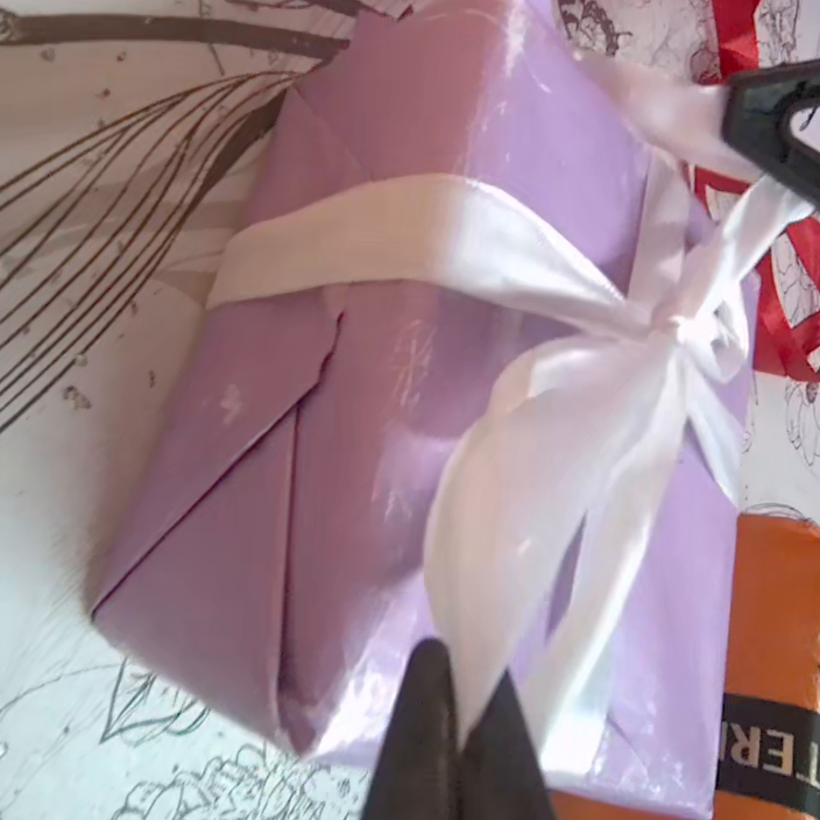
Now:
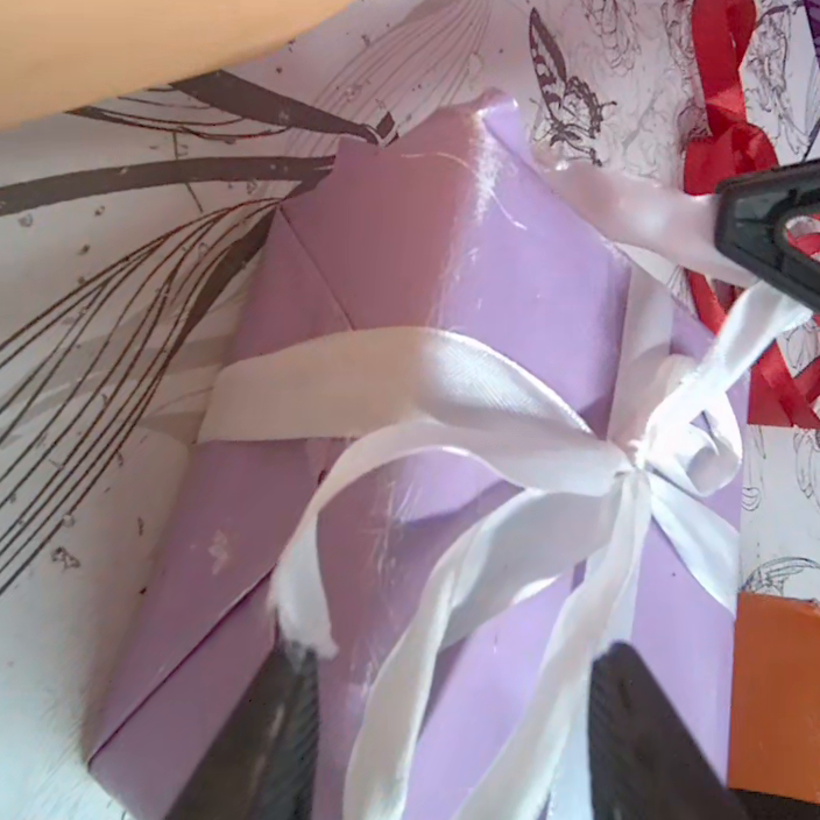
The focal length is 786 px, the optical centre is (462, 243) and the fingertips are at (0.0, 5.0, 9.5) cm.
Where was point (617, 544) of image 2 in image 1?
[641, 408]
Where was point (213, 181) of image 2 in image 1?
[236, 45]
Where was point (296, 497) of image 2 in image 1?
[312, 347]
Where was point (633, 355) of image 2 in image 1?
[652, 230]
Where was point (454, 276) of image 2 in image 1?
[482, 127]
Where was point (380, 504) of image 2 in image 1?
[404, 342]
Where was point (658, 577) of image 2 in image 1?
[676, 456]
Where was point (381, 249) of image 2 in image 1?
[405, 106]
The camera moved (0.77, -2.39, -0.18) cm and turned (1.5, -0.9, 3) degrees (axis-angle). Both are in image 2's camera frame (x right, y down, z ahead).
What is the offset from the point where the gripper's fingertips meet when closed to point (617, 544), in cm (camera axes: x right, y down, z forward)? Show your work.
In image 1: (641, 408)
Lens distortion: small
Corrected for the turn = (641, 408) rotated by (-1.5, 0.9, -3) degrees = (664, 420)
Shift in y = 420 - 544 = -124 px
Pixels from centre = 420 - 243 = 177 px
Depth = (focal length * move down - pixels from centre * move ahead) / shift = (786 * (-2.39) - 177 * (-0.18)) / (-124) = (-1878.54 - (-31.86)) / (-124) = -1846.68 / (-124) = 14.9 cm
Right of the camera ≈ 3.0 cm
Down from the camera ≈ 5.4 cm
Offset = (right, down, depth) - fingertips = (3.0, 5.4, 14.9) - (0.0, 5.0, 9.5) = (3.0, 0.4, 5.4) cm
Would the fingertips close on that exact spot? no
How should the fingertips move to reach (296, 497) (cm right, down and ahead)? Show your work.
In image 1: (312, 347)
Lens distortion: small
Corrected for the turn = (312, 347) rotated by (-1.5, 0.9, -3) degrees = (330, 375)
Shift in y = 375 - 497 = -122 px
Pixels from centre = 375 - 243 = 132 px
Depth = (focal length * move down - pixels from centre * move ahead) / shift = (786 * (-2.39) - 132 * (-0.18)) / (-122) = (-1878.54 - (-23.76)) / (-122) = -1854.78 / (-122) = 15.2 cm
Right of the camera ≈ -3.2 cm
Down from the camera ≈ 4.6 cm
Offset = (right, down, depth) - fingertips = (-3.2, 4.6, 15.2) - (0.0, 5.0, 9.5) = (-3.2, -0.4, 5.7) cm
Would the fingertips close on that exact spot? no
